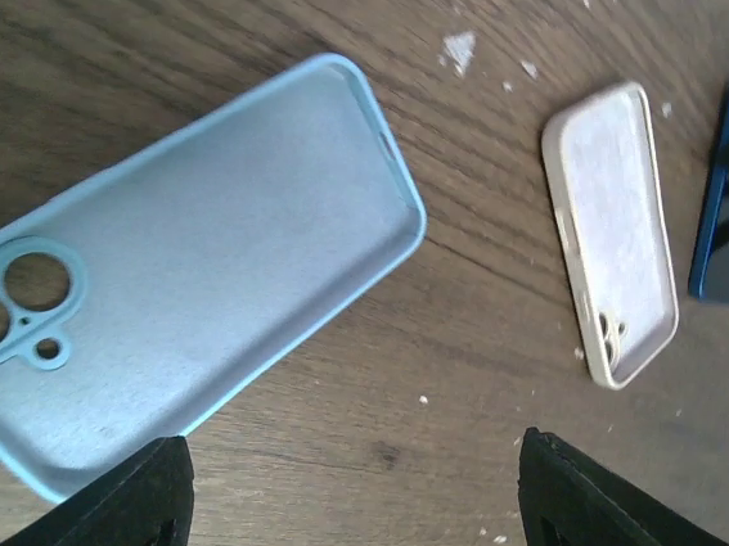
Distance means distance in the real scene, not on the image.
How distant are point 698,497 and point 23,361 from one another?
0.435 metres

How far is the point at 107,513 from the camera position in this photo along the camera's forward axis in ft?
0.212

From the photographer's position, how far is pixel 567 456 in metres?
0.078

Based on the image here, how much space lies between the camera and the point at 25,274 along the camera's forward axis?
13.4 cm

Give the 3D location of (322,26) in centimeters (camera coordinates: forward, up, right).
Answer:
(17.4, 8.5, -1.5)

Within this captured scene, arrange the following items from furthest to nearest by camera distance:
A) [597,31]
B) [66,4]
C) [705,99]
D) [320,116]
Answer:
[705,99], [597,31], [320,116], [66,4]

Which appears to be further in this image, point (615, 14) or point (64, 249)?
point (615, 14)

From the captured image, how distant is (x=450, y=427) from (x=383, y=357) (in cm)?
5.3

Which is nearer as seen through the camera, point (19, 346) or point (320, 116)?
point (19, 346)

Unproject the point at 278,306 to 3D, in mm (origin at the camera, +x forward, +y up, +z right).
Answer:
(175, -12, -30)

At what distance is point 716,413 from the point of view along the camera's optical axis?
37.0cm

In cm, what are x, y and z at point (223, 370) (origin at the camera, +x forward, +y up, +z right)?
(16.6, -3.3, -4.7)

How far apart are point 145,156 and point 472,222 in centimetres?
13.4

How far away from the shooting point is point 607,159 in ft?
0.872

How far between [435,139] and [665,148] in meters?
0.175

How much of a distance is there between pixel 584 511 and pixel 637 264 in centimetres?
25.4

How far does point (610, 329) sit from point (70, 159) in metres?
0.270

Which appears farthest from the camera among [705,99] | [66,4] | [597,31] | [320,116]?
[705,99]

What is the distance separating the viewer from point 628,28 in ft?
0.879

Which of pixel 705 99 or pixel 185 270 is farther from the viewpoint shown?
pixel 705 99

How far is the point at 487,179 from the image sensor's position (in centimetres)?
22.4

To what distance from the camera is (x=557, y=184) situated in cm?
23.8

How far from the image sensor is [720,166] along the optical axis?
0.320 meters
